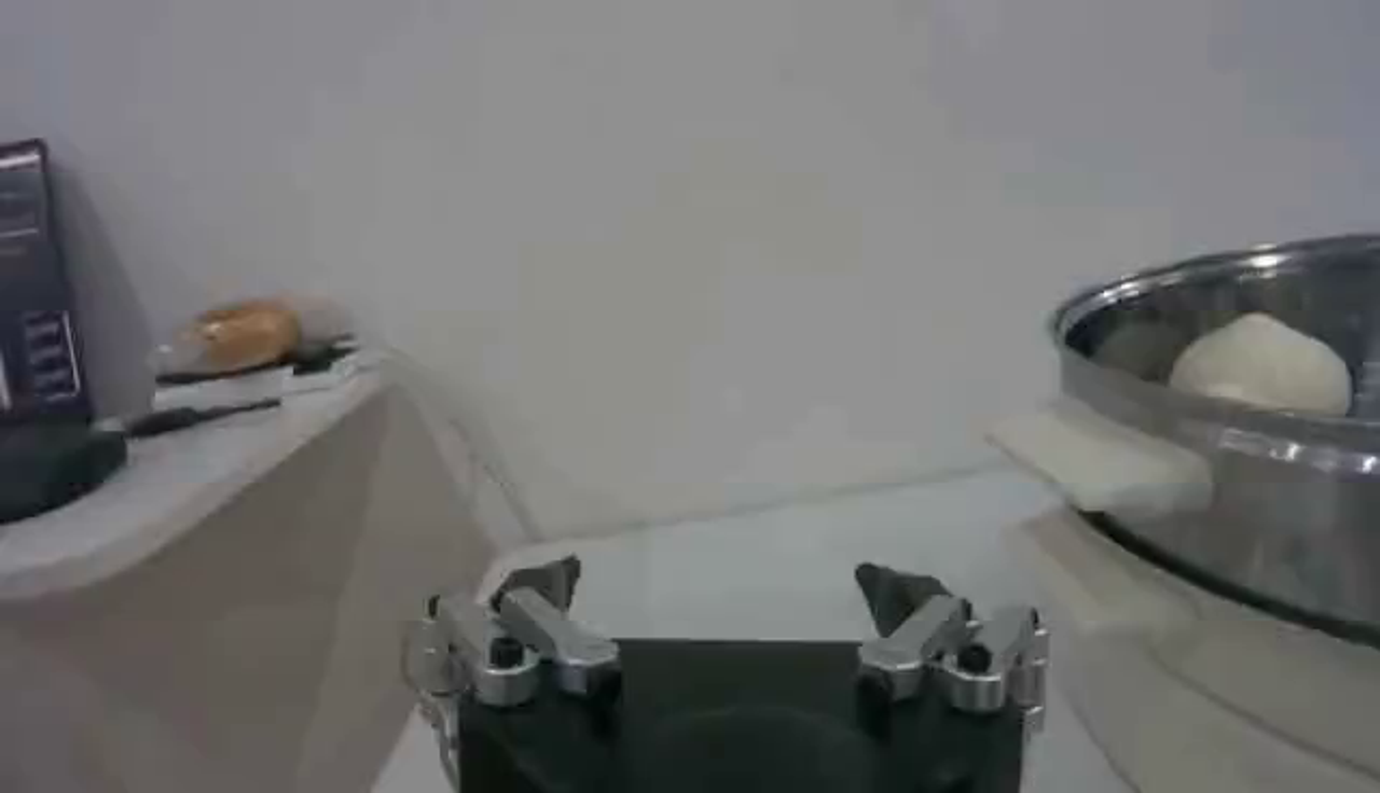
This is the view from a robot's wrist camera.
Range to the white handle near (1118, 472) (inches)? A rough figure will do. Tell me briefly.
The white handle near (1118, 472) has a depth from the camera of 10 in.
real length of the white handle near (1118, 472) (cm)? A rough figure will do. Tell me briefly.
Physically, the white handle near (1118, 472) is about 8 cm in length.
